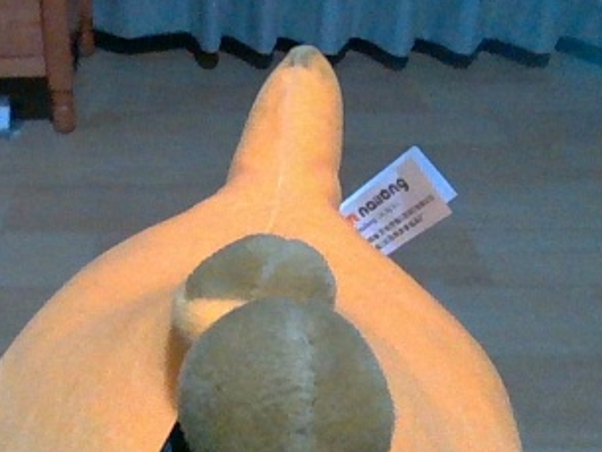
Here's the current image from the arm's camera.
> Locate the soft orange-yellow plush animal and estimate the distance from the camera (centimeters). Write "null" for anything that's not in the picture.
column 87, row 413, 11 cm
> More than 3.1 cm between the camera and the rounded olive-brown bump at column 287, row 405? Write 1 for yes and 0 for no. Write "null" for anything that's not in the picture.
1
